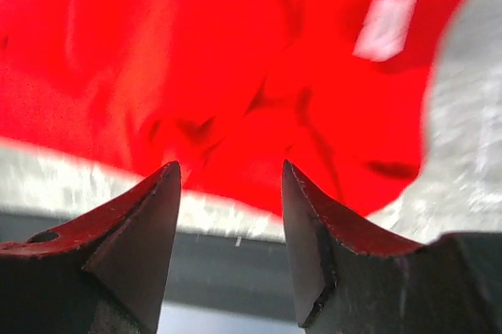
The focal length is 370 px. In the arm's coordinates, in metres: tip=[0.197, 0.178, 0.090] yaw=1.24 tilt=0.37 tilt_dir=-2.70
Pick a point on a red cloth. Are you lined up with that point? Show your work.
Red cloth: at (128, 36)
Spot straight below the gripper: (270, 82)
Error right in the picture ≈ -0.086 m
Error up in the picture ≈ 0.020 m
Picture right, in the arm's axes = (cos(yaw), sin(yaw)) = (cos(1.24), sin(1.24)) = (0.325, 0.946)
Picture up, in the arm's axes = (-sin(yaw), cos(yaw)) = (-0.946, 0.325)
Move = error right × picture right + error up × picture up = -0.086 × (0.325, 0.946) + 0.020 × (-0.946, 0.325) = (-0.047, -0.075) m
New position = tip + move = (0.197, 0.178) + (-0.047, -0.075) = (0.150, 0.103) m
Length of the move = √((-0.047)² + (-0.075)²) = 0.089 m
Lined up (within 0.02 m)? 0.089 ≥ 0.02, so no
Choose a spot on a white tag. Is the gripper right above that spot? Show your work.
White tag: at (383, 34)
Spot straight below the gripper: (270, 82)
Error right in the picture ≈ 0.053 m
Error up in the picture ≈ 0.040 m
Picture right, in the arm's axes = (cos(yaw), sin(yaw)) = (cos(1.24), sin(1.24)) = (0.325, 0.946)
Picture up, in the arm's axes = (-sin(yaw), cos(yaw)) = (-0.946, 0.325)
Move = error right × picture right + error up × picture up = 0.053 × (0.325, 0.946) + 0.040 × (-0.946, 0.325) = (-0.021, 0.063) m
New position = tip + move = (0.197, 0.178) + (-0.021, 0.063) = (0.176, 0.241) m
Length of the move = √((-0.021)² + 0.063²) = 0.066 m
Lined up (within 0.02 m)? 0.066 ≥ 0.02, so no
